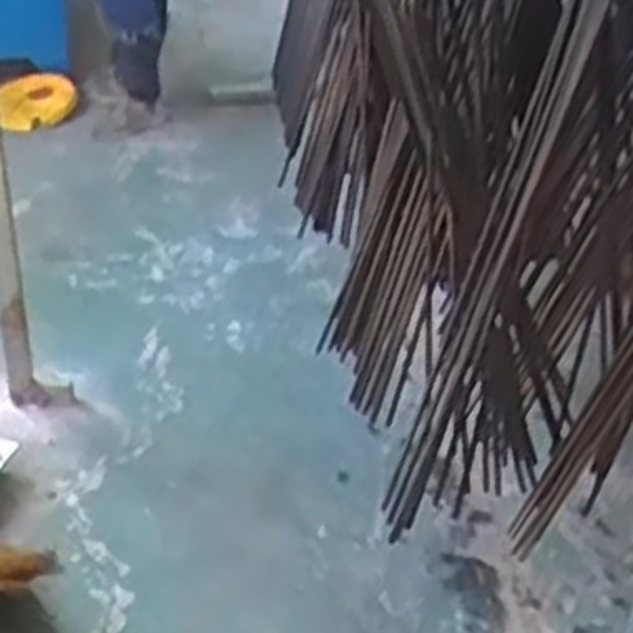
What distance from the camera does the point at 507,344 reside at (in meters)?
1.695

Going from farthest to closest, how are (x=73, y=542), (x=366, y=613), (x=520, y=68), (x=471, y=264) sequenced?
(x=73, y=542) > (x=366, y=613) > (x=471, y=264) > (x=520, y=68)

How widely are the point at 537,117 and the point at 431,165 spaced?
11.09 inches

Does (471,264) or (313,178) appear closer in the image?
(471,264)

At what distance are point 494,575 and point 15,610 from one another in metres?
0.915

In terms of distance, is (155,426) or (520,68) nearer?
(520,68)

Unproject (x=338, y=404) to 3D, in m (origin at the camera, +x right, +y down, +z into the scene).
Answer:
(0.046, 0.188, 2.668)

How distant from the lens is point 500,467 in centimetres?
196.3

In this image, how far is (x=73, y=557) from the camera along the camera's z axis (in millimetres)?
2308

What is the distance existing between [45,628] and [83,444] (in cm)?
54.5

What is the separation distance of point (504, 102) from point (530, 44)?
0.511 feet

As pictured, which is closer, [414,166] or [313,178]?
[414,166]

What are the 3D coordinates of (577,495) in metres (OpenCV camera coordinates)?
(0.449, 0.310, 2.169)

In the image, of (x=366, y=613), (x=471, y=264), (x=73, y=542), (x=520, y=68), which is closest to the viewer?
(x=520, y=68)

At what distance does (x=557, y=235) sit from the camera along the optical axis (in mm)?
2174

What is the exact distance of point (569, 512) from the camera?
2157 millimetres

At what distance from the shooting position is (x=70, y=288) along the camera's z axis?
293.3cm

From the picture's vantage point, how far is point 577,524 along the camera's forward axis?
2185 millimetres

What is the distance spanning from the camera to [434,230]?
1.934 m

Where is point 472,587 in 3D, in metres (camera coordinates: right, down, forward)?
(0.284, 0.492, 2.261)

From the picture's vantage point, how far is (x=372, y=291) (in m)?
2.149

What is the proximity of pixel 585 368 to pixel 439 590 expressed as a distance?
23.58 inches

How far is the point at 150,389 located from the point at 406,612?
796 mm
